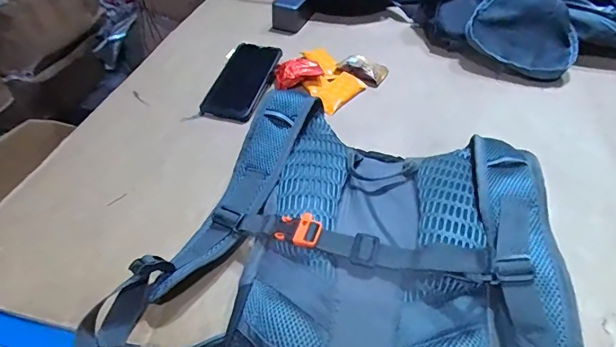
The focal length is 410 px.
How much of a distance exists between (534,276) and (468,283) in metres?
0.05

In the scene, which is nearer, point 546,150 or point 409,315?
point 409,315

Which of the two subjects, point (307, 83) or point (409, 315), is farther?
point (307, 83)

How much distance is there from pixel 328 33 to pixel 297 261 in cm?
58.3

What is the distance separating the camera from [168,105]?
624 millimetres

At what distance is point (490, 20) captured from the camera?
0.71 metres

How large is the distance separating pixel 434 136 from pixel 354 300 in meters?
0.31

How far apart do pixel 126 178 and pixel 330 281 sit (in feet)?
0.95

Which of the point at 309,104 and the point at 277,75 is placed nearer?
the point at 309,104

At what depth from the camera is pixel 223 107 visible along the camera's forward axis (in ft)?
2.04

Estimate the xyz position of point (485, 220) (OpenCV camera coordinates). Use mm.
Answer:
(165, 44, 392)

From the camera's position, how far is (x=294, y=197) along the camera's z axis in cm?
42.6

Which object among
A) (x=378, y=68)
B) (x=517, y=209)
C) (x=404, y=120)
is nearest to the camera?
(x=517, y=209)

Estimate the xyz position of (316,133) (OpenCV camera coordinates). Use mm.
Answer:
(10, -49, 512)

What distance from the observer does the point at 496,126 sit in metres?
0.60

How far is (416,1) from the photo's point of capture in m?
0.88

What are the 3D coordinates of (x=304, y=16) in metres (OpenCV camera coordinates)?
(-0.008, -0.317, 0.842)

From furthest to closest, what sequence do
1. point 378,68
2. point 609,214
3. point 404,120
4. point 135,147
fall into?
1. point 378,68
2. point 404,120
3. point 135,147
4. point 609,214

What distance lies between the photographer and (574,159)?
0.54m

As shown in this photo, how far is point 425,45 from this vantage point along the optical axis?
77.7 centimetres

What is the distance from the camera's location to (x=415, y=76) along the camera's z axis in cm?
70.3

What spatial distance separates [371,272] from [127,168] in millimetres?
328

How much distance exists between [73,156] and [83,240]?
0.17m
